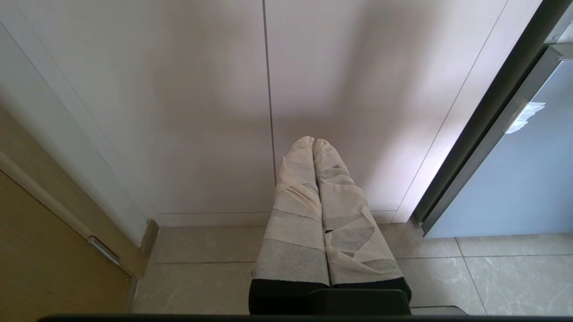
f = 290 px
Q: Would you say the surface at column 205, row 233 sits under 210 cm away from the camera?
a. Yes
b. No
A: a
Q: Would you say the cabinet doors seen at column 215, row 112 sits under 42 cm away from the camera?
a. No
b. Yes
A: a
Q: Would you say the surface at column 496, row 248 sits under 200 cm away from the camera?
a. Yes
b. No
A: a
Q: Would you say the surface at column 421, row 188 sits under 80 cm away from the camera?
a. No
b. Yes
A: a
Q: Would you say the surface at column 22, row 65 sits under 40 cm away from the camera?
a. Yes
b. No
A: b
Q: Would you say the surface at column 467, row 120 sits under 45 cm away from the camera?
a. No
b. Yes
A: a
